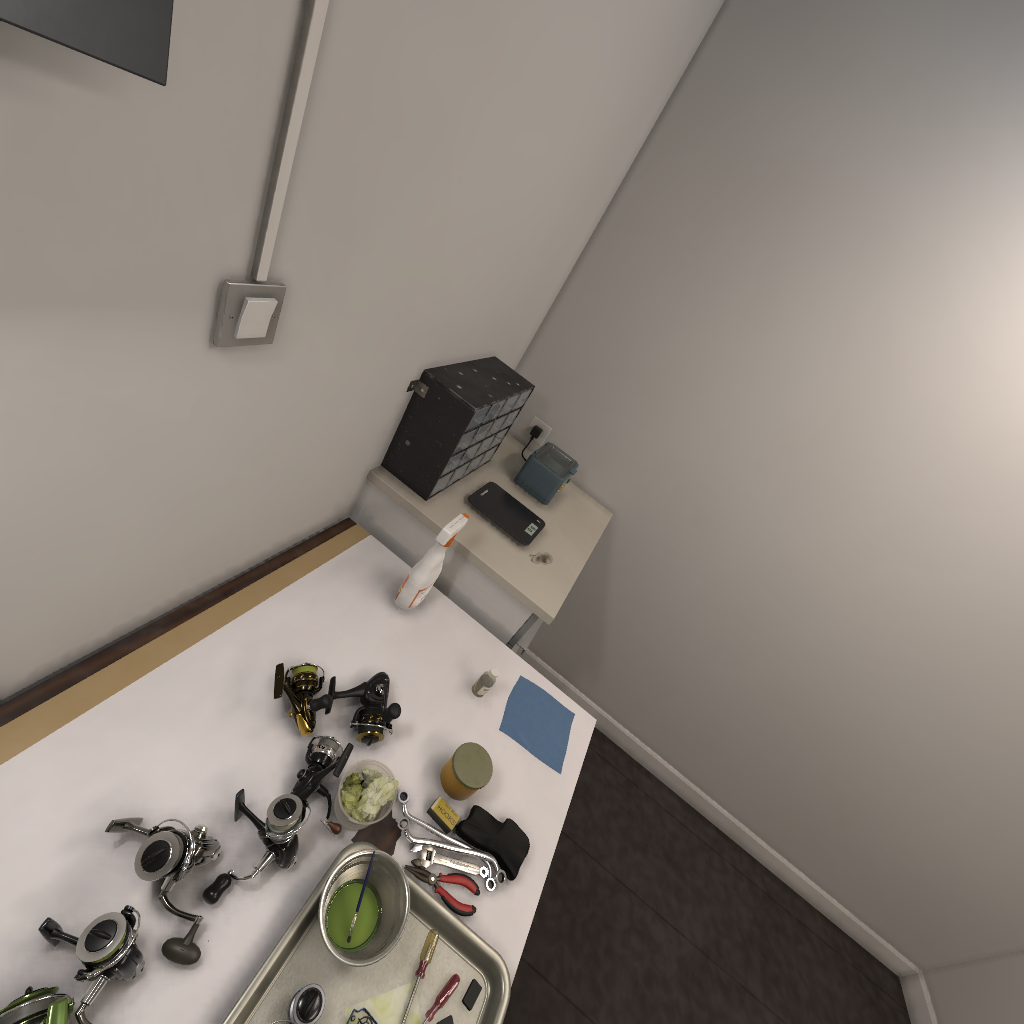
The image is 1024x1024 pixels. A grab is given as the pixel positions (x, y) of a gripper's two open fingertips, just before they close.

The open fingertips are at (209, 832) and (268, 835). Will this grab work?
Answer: No

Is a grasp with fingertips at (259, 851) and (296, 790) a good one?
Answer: Yes

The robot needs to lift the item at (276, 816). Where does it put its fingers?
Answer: [[255, 818], [303, 829]]

